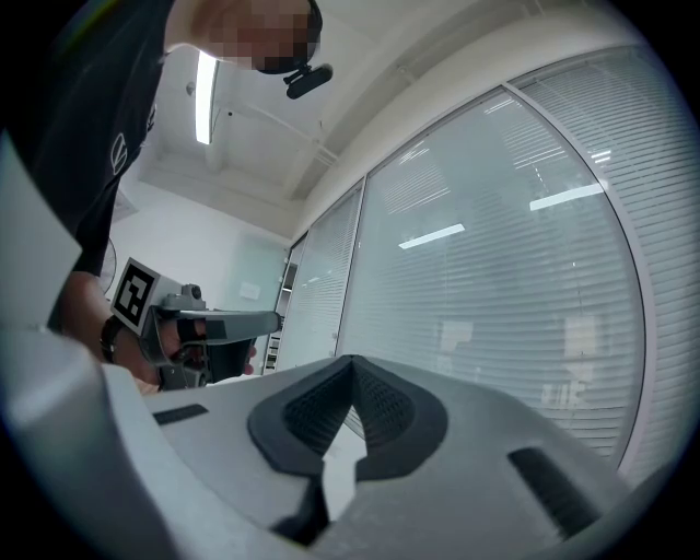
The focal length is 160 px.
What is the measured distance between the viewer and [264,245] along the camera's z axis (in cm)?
262.0

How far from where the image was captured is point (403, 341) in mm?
556

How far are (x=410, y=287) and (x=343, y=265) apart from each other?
535 mm

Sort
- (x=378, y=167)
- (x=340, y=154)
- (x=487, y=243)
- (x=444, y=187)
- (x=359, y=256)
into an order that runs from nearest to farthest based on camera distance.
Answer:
(x=487, y=243), (x=444, y=187), (x=359, y=256), (x=378, y=167), (x=340, y=154)

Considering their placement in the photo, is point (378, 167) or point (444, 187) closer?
point (444, 187)

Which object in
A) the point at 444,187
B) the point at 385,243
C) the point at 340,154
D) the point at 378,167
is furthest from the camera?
the point at 340,154

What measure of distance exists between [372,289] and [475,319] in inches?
18.37

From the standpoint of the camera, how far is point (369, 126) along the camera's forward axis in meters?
1.64

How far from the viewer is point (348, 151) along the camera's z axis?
1937mm

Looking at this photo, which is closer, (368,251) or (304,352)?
(368,251)

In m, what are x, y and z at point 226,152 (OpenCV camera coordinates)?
(-2.218, -2.244, 2.111)

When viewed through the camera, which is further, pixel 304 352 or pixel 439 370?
pixel 304 352

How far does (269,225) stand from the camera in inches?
114.73

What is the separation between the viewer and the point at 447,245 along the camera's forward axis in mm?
521

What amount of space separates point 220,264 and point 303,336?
79.02 inches

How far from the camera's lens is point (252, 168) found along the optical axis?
2.54 metres

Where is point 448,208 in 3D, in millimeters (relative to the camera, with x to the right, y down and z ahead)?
(374, -265, 550)

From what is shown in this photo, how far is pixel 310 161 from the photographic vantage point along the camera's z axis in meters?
2.25

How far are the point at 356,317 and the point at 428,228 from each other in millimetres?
527

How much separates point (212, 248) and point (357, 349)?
8.883 ft

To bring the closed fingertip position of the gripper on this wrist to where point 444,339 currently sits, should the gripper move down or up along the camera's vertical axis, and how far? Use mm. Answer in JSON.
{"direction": "down", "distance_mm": 132}

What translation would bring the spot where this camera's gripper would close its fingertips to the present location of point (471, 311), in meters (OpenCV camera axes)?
(0.348, 0.041, 0.294)

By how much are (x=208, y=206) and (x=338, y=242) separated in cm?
282.1

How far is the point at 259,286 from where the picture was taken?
2.48m

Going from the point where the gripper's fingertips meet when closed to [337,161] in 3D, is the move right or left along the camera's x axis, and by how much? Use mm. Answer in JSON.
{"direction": "left", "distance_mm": 197}

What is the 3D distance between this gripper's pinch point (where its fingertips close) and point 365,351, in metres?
0.64

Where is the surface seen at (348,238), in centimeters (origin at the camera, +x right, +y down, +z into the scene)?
(-1.8, -27.1, 113.4)
